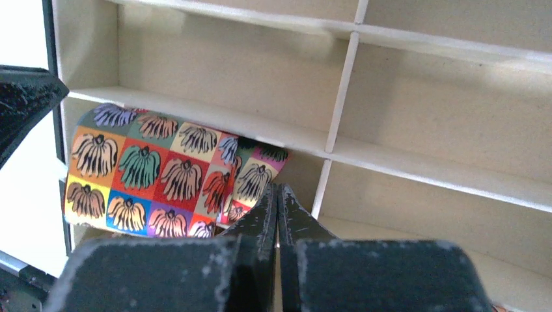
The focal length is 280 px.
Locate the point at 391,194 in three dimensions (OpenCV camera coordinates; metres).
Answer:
(0.071, 0.024, 0.177)

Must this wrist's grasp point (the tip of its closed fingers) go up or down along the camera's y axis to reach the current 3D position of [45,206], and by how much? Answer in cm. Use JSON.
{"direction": "down", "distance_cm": 3.1}

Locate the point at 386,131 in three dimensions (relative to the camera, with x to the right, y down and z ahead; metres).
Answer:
(0.065, -0.015, 0.168)

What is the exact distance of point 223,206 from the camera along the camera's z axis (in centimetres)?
13.1

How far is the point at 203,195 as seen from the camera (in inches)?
4.92

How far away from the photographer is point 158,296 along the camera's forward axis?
30mm

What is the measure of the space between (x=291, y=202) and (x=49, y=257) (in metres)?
0.31

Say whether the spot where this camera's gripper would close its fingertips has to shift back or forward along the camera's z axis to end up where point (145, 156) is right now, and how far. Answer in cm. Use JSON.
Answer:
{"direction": "back", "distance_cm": 2.6}

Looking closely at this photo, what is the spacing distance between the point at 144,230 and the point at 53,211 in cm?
21.0

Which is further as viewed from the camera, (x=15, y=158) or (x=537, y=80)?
(x=15, y=158)

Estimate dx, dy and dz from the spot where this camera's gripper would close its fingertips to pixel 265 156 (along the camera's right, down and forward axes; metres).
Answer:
(-0.006, -0.018, 0.001)

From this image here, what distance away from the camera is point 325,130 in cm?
17.5

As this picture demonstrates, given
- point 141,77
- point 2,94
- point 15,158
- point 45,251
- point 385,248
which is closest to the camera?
point 385,248

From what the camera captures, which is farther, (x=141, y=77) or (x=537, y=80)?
(x=141, y=77)

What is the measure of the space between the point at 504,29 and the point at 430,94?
1.74 inches

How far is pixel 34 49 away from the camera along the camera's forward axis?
22.1cm

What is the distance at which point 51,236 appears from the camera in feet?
0.91

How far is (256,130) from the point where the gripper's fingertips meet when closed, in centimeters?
3.4

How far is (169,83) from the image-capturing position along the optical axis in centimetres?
19.6

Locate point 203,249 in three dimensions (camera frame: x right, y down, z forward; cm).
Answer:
(-0.9, 1.1, 3.3)

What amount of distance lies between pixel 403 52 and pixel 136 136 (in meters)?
0.14

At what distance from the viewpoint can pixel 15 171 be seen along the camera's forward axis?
10.47 inches

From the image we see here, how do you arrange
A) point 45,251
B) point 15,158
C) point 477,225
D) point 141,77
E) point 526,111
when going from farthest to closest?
point 45,251, point 15,158, point 141,77, point 477,225, point 526,111

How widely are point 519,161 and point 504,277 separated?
0.07 metres

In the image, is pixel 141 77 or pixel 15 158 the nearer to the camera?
pixel 141 77

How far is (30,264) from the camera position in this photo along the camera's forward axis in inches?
11.85

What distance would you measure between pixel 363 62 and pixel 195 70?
0.11 meters
